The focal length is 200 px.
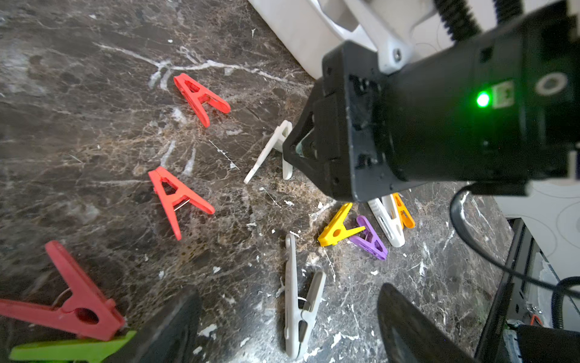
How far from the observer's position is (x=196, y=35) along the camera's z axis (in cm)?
20.8

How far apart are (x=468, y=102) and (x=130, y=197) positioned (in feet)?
0.607

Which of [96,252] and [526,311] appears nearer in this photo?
[96,252]

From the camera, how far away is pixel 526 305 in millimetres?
310

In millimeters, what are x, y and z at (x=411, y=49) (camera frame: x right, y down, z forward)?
(65, -64, 106)

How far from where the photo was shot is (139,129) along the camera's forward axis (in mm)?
153

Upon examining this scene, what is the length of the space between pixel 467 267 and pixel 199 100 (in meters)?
0.401

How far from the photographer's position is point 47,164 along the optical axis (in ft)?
0.402

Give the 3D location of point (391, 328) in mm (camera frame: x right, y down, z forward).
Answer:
(43, 57, 83)

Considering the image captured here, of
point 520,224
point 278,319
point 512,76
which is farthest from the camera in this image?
point 520,224

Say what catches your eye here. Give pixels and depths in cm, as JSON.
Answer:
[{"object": "grey clothespin", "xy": [292, 307], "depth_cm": 14.8}]

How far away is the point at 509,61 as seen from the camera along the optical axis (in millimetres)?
65

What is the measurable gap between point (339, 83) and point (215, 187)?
0.120m

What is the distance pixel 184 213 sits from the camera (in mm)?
148

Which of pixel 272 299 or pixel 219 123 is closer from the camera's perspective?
pixel 272 299

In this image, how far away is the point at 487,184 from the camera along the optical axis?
79 millimetres

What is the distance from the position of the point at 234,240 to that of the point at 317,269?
3.11 inches

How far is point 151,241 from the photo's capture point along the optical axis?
0.438ft
